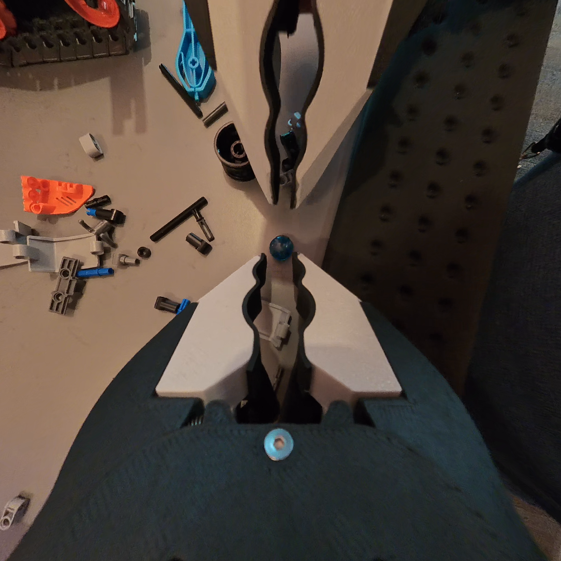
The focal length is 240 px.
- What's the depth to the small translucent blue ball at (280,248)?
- approximately 15.4 centimeters
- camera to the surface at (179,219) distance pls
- approximately 16.2 centimeters
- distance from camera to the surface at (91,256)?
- approximately 16.4 centimeters
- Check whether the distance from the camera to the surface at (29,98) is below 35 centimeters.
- yes
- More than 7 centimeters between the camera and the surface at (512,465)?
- yes
